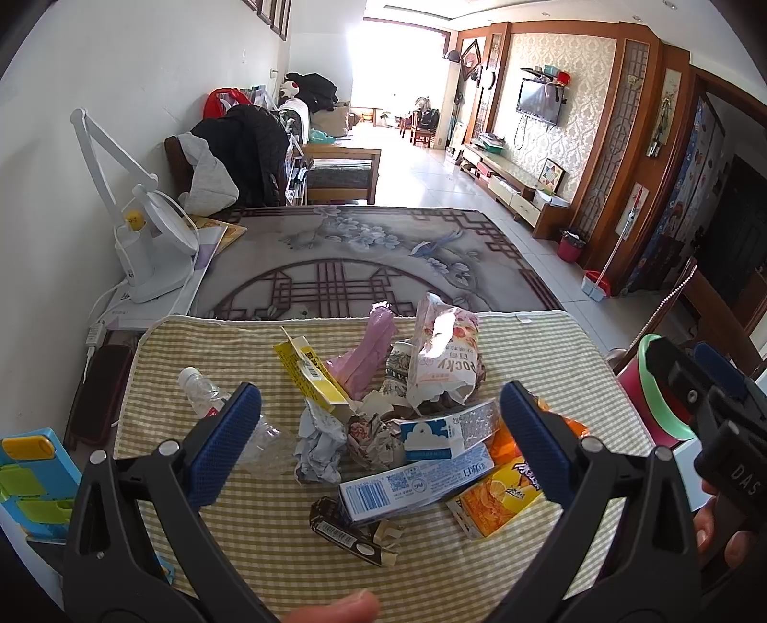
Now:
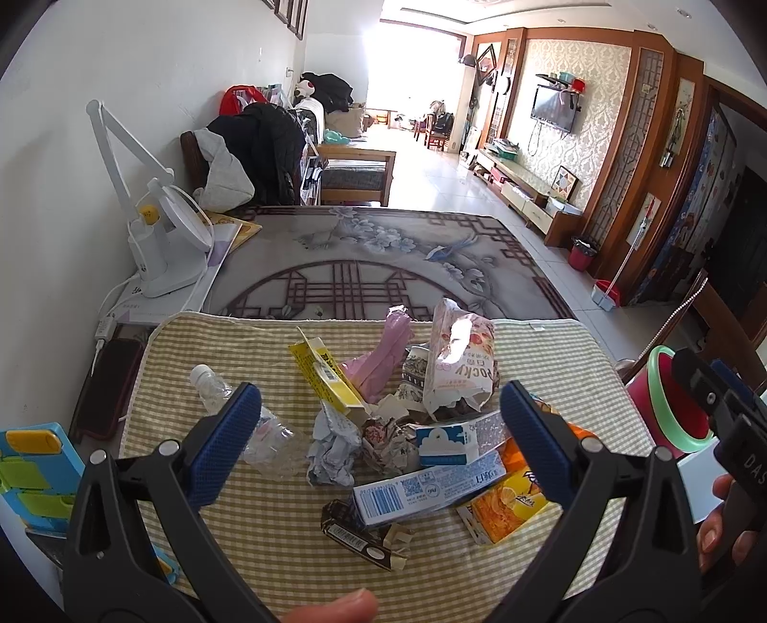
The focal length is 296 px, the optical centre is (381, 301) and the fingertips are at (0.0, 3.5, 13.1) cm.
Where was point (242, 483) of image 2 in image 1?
[232, 483]
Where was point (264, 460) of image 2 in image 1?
[252, 459]
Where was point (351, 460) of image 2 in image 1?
[337, 457]
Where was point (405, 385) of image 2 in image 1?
[389, 380]
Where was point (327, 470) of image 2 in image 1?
[313, 467]
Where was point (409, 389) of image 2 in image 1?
[393, 385]
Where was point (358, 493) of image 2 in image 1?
[345, 490]
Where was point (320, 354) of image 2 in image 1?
[304, 353]
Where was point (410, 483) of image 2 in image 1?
[396, 479]
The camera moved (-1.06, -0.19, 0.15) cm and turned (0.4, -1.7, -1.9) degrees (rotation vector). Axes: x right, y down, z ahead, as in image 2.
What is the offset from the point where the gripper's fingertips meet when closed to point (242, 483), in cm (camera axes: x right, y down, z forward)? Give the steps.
In image 1: (232, 483)
Lens distortion: too large to triangulate
Depth ≈ 24.1 cm
Right of the camera ≈ -14.6 cm
Down from the camera ≈ 19.1 cm
Offset = (right, down, depth) - fingertips = (-14.6, 19.1, 24.1) - (0.0, 3.5, 13.1) = (-14.6, 15.6, 11.0) cm
Between the fingers? no
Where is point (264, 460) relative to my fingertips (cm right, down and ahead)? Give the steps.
In image 1: (252, 459)
Lens distortion: too large to triangulate
Depth ≈ 26.5 cm
Right of the camera ≈ -12.5 cm
Down from the camera ≈ 17.0 cm
Offset = (right, down, depth) - fingertips = (-12.5, 17.0, 26.5) - (0.0, 3.5, 13.1) = (-12.5, 13.5, 13.4) cm
Between the fingers? no
